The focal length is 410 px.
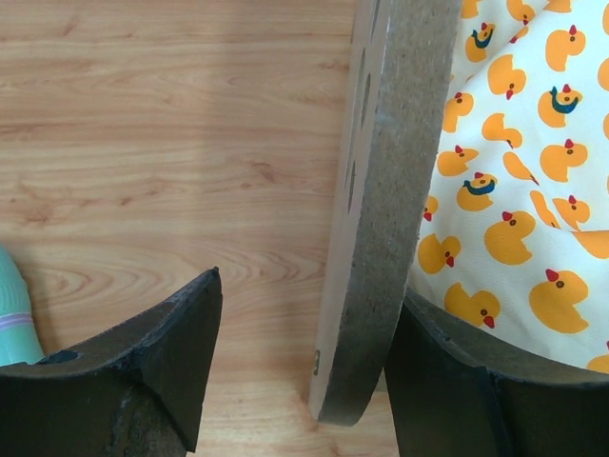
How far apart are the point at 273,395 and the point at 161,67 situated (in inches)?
11.81

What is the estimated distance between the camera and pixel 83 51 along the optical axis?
38.1cm

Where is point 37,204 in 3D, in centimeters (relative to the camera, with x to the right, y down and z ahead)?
(-21.4, -1.9, 32.6)

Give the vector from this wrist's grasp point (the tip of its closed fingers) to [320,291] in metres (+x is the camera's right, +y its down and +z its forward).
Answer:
(0.014, 0.028, 0.155)

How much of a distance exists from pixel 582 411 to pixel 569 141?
139 millimetres

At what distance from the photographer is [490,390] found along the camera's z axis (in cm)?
6.2

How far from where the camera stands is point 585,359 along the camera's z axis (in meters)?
0.117

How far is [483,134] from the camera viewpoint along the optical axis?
0.160 meters

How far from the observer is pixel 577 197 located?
0.151 metres

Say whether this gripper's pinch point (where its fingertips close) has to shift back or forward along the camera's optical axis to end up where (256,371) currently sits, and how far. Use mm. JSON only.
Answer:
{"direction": "forward", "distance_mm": 134}

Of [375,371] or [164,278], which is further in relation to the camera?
[164,278]

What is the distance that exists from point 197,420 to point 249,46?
35.3cm

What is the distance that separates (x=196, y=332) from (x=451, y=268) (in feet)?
0.281

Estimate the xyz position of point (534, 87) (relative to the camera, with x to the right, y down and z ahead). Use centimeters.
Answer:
(8.9, -5.5, 16.0)

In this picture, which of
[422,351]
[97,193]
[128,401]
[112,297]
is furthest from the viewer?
[97,193]

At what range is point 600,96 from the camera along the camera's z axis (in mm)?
156

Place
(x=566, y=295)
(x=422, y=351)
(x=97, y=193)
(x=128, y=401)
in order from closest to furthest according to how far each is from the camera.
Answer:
(x=128, y=401), (x=422, y=351), (x=566, y=295), (x=97, y=193)

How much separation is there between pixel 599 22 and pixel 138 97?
0.334 metres

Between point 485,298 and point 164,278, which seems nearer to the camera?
point 485,298

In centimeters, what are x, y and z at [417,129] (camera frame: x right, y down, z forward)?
(2.0, -1.8, 7.4)

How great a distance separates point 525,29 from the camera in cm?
16.0

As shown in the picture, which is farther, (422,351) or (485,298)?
(485,298)

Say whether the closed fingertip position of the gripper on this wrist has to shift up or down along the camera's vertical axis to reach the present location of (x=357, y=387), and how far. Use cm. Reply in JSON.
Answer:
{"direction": "down", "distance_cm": 2.0}

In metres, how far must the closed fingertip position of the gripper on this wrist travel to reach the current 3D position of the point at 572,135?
0.117

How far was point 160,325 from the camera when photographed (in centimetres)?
9.3

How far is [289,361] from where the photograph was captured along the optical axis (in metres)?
0.286

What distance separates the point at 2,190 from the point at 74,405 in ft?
1.171
